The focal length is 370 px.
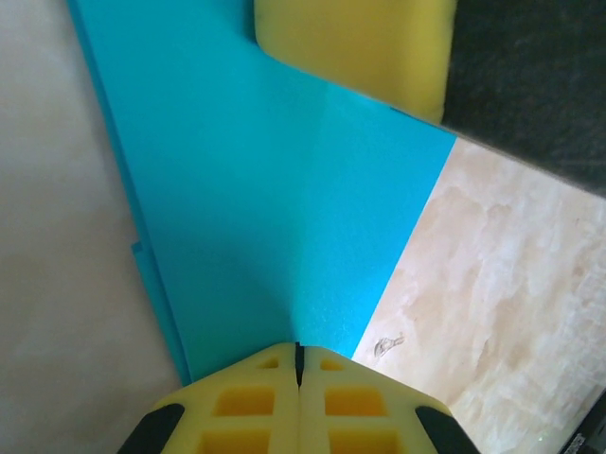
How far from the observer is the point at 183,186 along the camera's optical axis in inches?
2.73

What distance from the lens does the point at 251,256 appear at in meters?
0.082

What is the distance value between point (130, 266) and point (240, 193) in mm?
25

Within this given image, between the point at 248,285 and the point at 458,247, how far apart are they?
3.32 inches

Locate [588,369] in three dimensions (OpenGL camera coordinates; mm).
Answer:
(231, -110, -292)

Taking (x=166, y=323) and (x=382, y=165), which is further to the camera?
(x=382, y=165)

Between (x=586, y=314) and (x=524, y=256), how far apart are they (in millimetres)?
134

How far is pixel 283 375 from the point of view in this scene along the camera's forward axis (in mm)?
75

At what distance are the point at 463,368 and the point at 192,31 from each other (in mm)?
159

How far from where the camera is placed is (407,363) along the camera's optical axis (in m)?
0.130

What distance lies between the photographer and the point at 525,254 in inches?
6.66

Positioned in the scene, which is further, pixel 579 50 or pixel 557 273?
pixel 557 273

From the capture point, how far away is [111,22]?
0.056 metres

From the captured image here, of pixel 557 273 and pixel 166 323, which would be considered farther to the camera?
pixel 557 273

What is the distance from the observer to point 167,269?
71 mm

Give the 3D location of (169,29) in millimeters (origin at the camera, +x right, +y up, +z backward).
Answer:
(-21, 33, -61)

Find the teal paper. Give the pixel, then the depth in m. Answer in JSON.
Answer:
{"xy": [284, 217], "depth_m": 0.085}

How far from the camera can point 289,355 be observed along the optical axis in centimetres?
8.4
